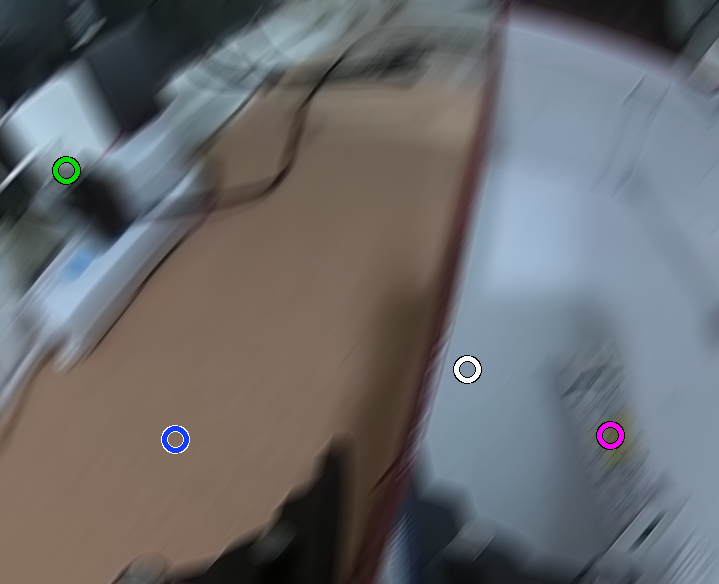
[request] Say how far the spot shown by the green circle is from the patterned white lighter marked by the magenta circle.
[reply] About 27.0 cm.
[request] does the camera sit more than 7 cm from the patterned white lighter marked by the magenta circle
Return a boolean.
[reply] True
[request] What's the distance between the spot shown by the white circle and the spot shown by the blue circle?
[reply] About 13.0 cm.
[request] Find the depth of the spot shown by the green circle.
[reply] About 16.8 cm.
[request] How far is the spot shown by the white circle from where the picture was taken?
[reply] About 18.0 cm.
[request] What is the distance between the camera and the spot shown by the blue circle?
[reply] About 16.8 cm.
